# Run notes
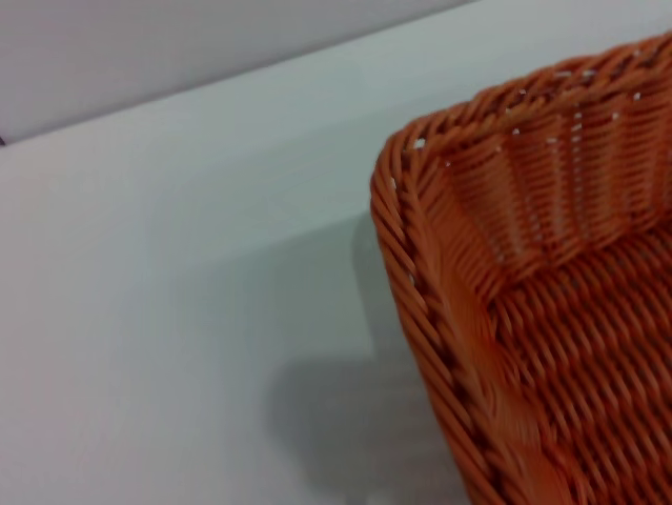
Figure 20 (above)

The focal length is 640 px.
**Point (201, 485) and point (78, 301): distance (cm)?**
approx 13.3 cm

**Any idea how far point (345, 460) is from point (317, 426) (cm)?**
Around 2.2 cm.

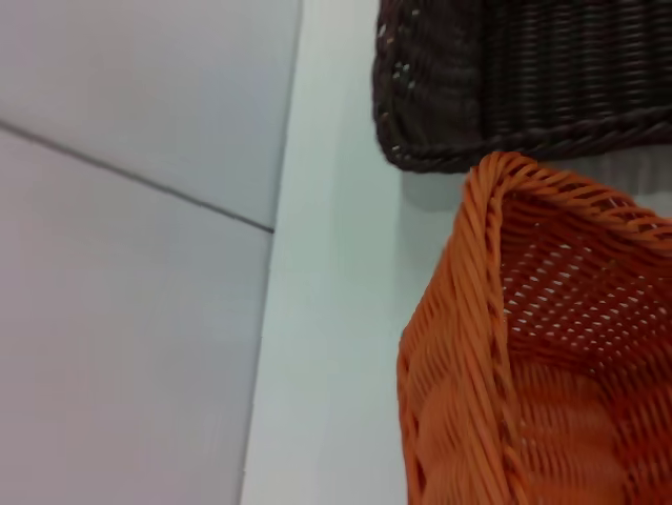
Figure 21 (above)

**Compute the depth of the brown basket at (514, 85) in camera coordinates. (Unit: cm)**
Looks like 42.7 cm.

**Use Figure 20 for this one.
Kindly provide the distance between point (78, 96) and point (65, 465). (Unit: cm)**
About 22.2 cm apart.

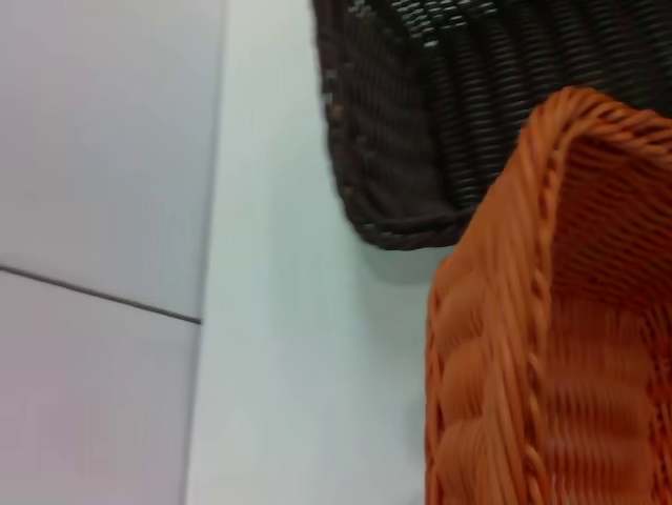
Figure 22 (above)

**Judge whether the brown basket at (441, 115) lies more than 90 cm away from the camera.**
nope

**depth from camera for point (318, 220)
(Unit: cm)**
Looks like 46.0 cm.

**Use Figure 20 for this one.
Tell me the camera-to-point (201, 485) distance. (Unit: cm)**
It's roughly 32.1 cm from the lens.

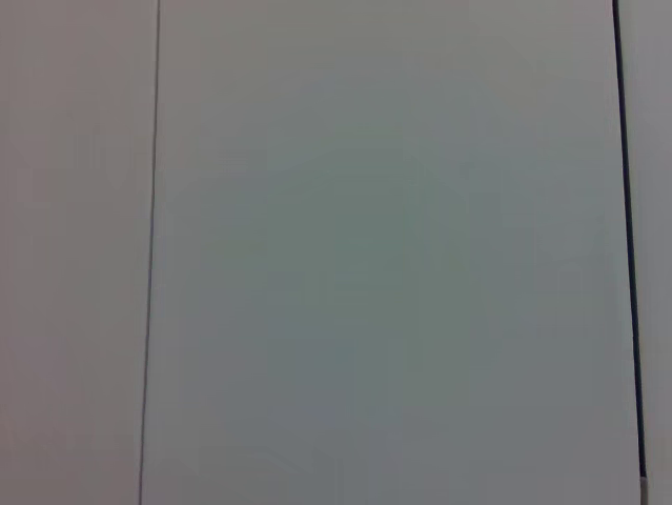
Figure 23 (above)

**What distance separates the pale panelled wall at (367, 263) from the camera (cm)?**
Depth: 51.3 cm.

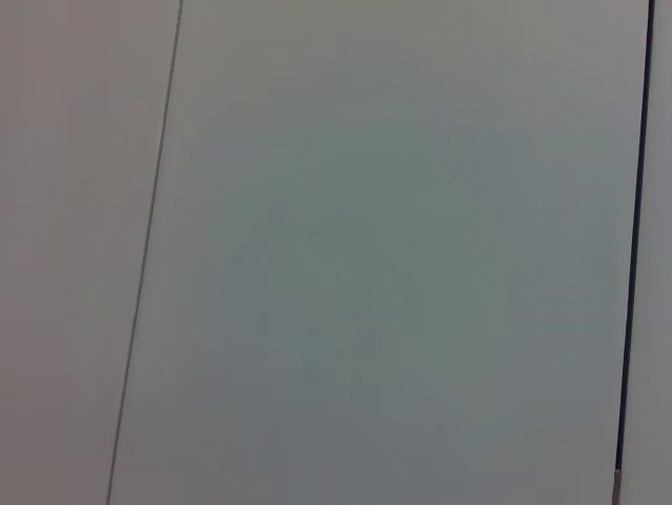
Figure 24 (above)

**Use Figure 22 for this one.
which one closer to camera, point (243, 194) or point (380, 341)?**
The closer one is point (380, 341).

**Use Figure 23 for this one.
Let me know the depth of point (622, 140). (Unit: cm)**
Roughly 46.9 cm from the viewpoint.

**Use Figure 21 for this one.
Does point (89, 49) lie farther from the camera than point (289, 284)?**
nope

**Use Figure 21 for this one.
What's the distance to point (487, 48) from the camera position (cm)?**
Depth: 44.9 cm.

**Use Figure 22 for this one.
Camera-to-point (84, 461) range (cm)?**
About 38.3 cm.

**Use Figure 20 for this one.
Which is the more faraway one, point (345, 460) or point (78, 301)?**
Point (78, 301) is more distant.

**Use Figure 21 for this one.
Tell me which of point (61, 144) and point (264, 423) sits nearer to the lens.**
Point (61, 144) is the nearer one.

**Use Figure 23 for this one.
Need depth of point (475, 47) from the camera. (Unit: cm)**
It's 50.7 cm away.

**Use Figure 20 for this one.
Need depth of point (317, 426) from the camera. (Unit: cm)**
That's 32.9 cm.

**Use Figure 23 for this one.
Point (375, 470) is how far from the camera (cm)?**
49.1 cm from the camera.

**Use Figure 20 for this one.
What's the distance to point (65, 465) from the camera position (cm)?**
Somewhere near 33.4 cm.

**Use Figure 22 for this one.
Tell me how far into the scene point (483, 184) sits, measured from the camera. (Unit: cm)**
Looks like 37.8 cm.

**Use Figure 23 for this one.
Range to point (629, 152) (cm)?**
Its depth is about 46.5 cm.

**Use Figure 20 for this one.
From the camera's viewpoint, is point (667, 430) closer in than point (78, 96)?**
yep

